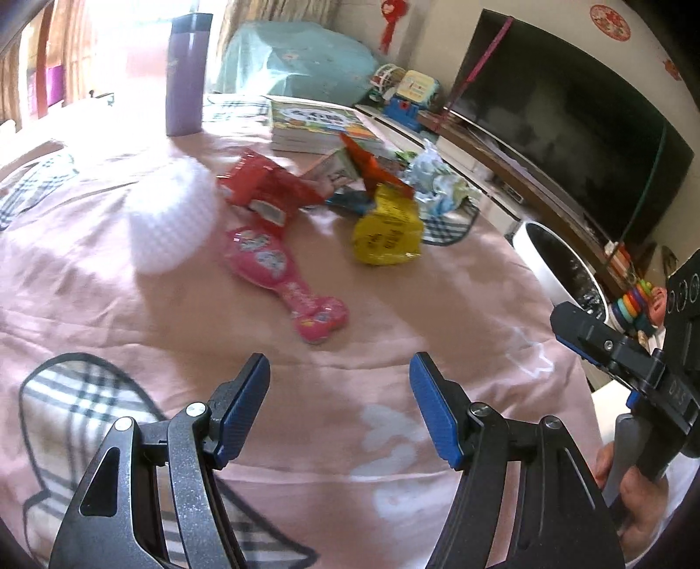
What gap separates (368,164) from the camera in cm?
21.0

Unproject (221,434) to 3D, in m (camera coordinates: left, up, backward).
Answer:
(0.034, -0.043, -0.065)

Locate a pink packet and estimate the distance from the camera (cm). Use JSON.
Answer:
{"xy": [285, 280], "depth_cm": 17.8}

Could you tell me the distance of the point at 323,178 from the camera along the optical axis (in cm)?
21.5

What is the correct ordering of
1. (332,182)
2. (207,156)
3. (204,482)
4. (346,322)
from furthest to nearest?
(207,156)
(332,182)
(346,322)
(204,482)

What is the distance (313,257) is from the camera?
0.208 m

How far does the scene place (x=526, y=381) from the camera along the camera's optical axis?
0.561 feet

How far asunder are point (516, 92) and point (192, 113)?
1386mm

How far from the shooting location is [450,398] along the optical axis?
0.260ft

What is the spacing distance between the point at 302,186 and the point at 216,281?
0.334 ft

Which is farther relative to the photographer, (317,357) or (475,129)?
(475,129)

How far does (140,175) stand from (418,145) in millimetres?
1296

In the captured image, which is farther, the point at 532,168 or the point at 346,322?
the point at 532,168

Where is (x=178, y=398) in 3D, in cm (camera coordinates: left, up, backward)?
(8.4, -5.9, -11.8)

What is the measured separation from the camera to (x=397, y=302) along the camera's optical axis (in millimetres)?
198

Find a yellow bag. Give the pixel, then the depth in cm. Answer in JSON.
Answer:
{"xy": [387, 230], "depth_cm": 19.0}

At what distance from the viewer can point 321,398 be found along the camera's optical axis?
5.50 inches

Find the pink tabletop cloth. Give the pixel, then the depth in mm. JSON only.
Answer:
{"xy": [359, 350], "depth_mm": 165}

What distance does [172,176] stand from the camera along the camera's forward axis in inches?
5.82

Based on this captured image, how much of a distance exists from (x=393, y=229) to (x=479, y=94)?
1.435 m
